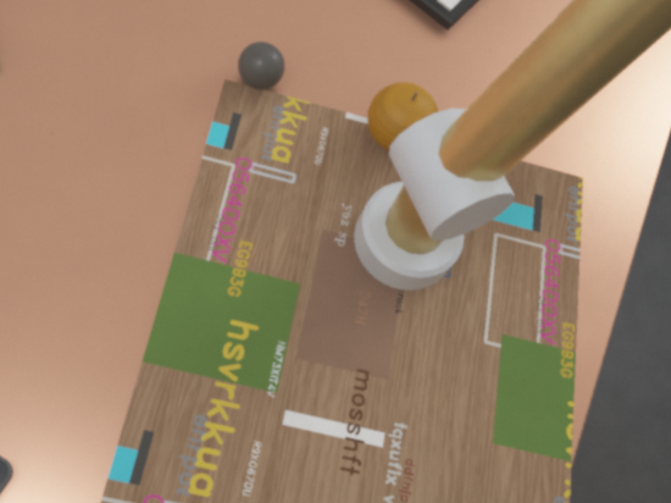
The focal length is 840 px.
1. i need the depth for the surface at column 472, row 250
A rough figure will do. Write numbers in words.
six hundred ninety-nine millimetres
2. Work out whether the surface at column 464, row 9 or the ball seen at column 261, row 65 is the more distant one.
the surface at column 464, row 9
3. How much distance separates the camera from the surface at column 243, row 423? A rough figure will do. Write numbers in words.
six hundred three millimetres
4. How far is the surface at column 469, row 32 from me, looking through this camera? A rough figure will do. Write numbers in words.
seven hundred ninety-seven millimetres
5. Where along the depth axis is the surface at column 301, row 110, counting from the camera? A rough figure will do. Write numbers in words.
seven hundred nineteen millimetres
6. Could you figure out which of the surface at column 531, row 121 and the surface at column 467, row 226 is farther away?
the surface at column 467, row 226
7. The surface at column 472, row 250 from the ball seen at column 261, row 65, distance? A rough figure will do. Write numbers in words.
two hundred thirty-one millimetres
